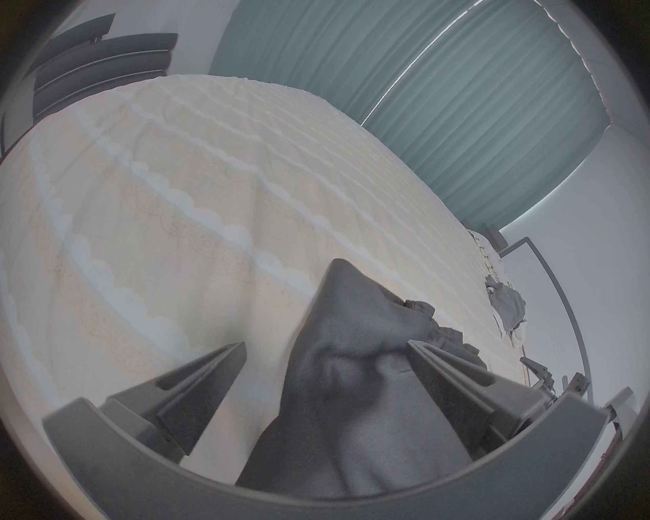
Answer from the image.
| the spot at pixel (315, 108)-the spot at pixel (367, 364) closer to camera | spot at pixel (367, 364) |
| the spot at pixel (249, 368) z-depth (centimeters) | 8 |
| depth of the spot at pixel (363, 199) (centimeters) | 27 |
| the spot at pixel (443, 135)/the spot at pixel (193, 252) closer to camera | spot at pixel (193, 252) |
| the spot at pixel (388, 180) z distance from camera (centimeters) | 44 |
| the spot at pixel (363, 199) → the spot at pixel (443, 135) length (centimeters) | 147 |
| Euclidean the spot at pixel (315, 108)–the spot at pixel (367, 364) (centimeters) | 79 |
